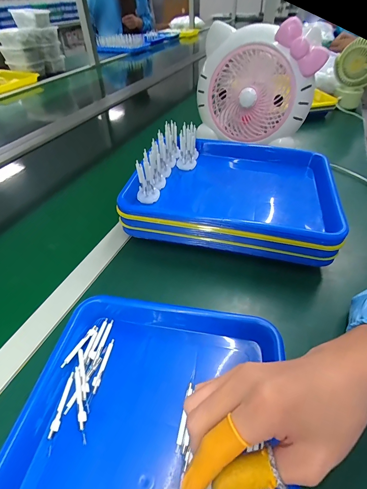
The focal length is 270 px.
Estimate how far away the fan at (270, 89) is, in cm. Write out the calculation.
Opposite edges: (197, 81), (315, 81)
Physical size ≈ 24.8 cm
Apparent size = 315 − 197 = 118 px
Depth = focal length × physical size ÷ apparent size = 270 × 24.8 ÷ 118 = 56.7 cm
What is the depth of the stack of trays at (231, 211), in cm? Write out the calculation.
Opposite edges: (120, 191), (348, 228)
Physical size ≈ 40.7 cm
Apparent size = √((348 − 120)² + (228 − 191)²) = 231 px
Depth = focal length × physical size ÷ apparent size = 270 × 40.7 ÷ 231 = 47.6 cm
